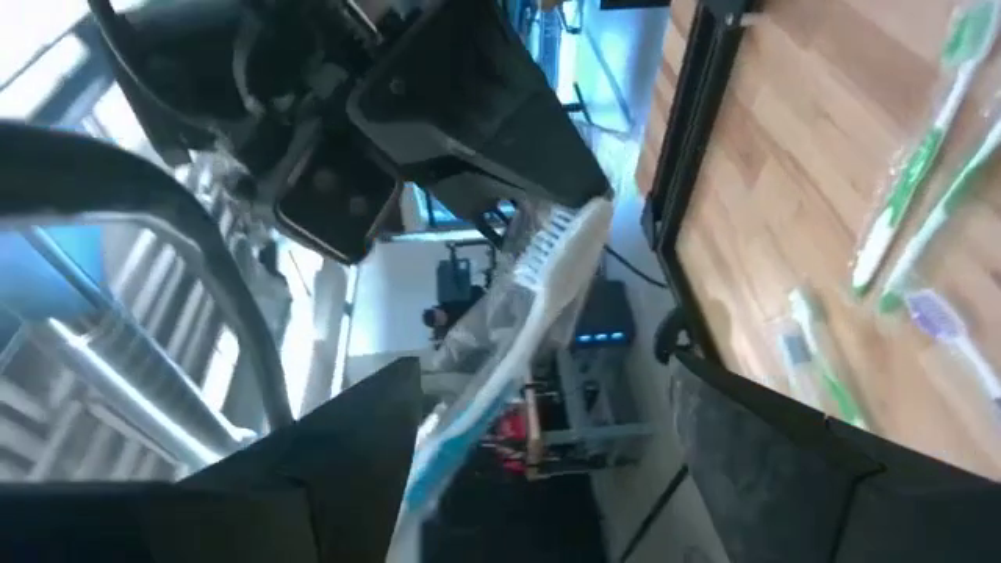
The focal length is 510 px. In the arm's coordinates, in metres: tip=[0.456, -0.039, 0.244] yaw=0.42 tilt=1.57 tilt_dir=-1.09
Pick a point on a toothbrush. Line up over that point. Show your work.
Toothbrush: pixel (975, 30)
Spot straight below the gripper: right of the image
Offset right in the image ≈ -0.073 m
Offset up in the image ≈ -0.188 m
Image right, in the arm's axes = (cos(yaw), sin(yaw)) = (cos(0.42), sin(0.42)) = (0.913, 0.408)
Image up, in the arm's axes = (-sin(yaw), cos(yaw)) = (-0.408, 0.913)
Move = offset right × image right + offset up × image up = -0.073 × (0.913, 0.408) + (-0.188) × (-0.408, 0.913) = (0.010, -0.201) m
New position = tip + move = (0.456, -0.039) + (0.010, -0.201) = (0.466, -0.240) m
Distance to move = √(0.010² + (-0.201)²) = 0.201 m
Lined up already (within 0.02 m)? 0.201 ≥ 0.02, so no
